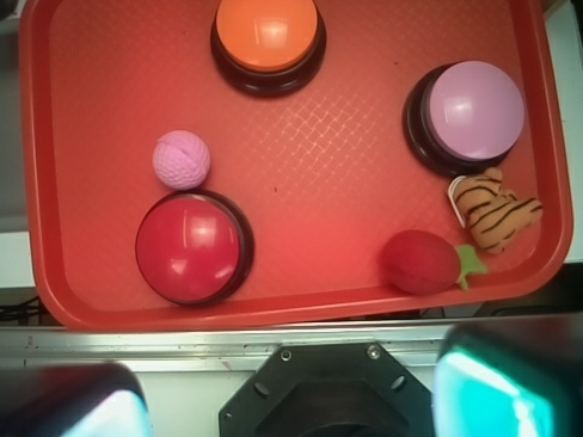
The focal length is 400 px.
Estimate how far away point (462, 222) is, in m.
0.292
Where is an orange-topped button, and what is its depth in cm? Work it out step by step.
Pixel: (268, 25)
Edges: (216, 41), (315, 8)
Span in the image = √((315 - 216)² + (41 - 8)²) = 104 px
True span ≈ 7.2 cm
Depth = focal length × true span / span in the image = 400 × 7.2 / 104 = 27.7 cm
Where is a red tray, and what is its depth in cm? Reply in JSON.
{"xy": [341, 191], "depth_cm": 29.7}
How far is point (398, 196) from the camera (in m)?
0.299
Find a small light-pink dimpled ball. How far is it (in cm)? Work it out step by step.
Pixel: (180, 160)
Edges: (181, 130), (181, 190)
Span in the image = 190 - 130 = 60 px
True span ≈ 4.1 cm
Depth = focal length × true span / span in the image = 400 × 4.1 / 60 = 27.3 cm
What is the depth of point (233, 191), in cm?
29.5
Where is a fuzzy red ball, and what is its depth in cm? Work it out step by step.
Pixel: (419, 262)
Edges: (379, 262), (460, 262)
Span in the image = 460 - 379 = 81 px
True span ≈ 5.7 cm
Depth = focal length × true span / span in the image = 400 × 5.7 / 81 = 28.1 cm
